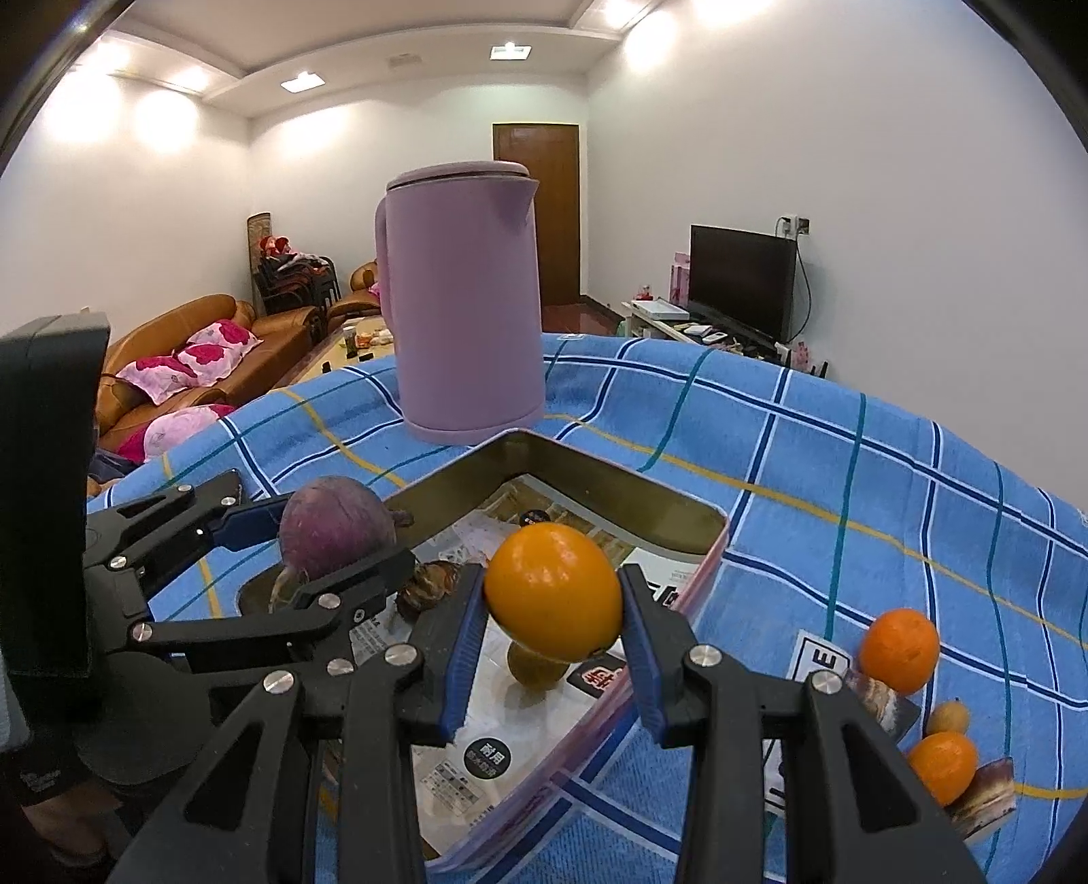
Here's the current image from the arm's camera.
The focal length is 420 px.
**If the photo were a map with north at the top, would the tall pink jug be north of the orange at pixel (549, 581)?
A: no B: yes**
B: yes

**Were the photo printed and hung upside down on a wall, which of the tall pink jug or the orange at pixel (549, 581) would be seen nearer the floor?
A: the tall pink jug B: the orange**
A: the tall pink jug

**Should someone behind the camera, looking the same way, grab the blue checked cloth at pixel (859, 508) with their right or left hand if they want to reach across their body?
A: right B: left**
B: left

